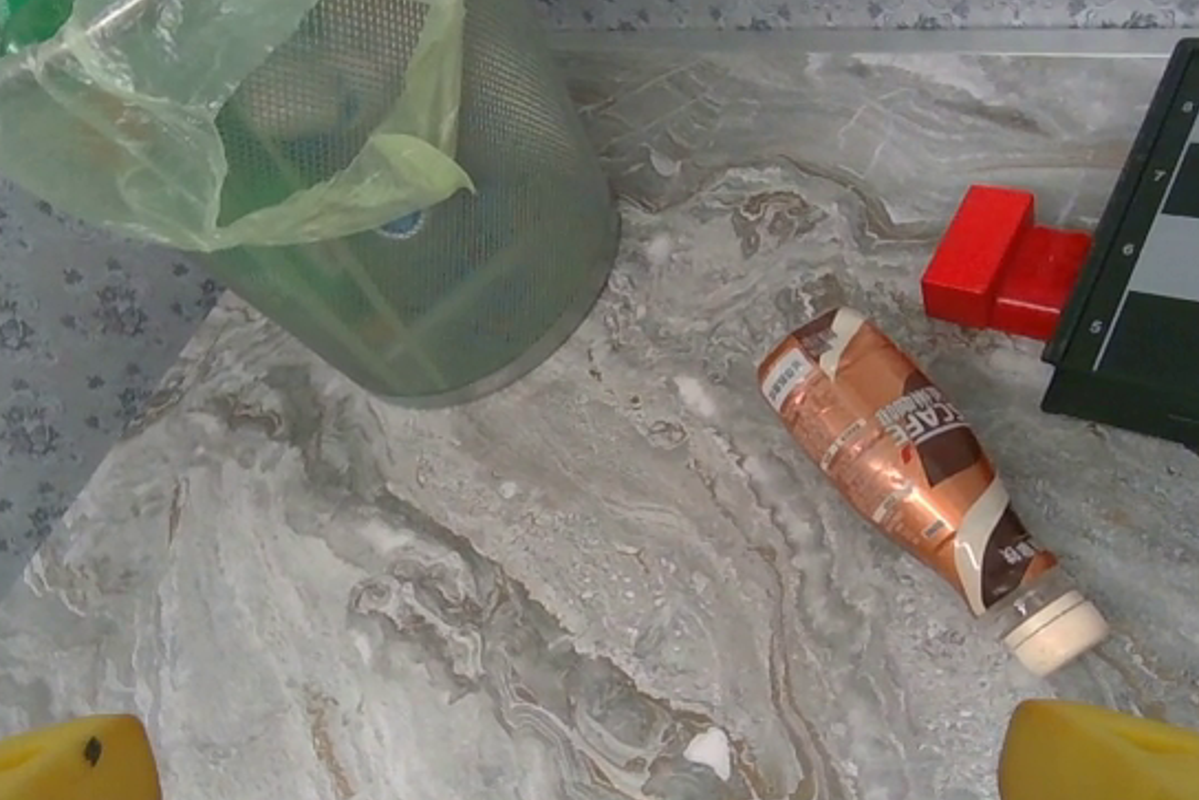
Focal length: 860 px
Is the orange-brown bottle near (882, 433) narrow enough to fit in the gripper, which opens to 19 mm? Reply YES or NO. NO
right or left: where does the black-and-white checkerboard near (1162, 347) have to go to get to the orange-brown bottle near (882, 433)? left
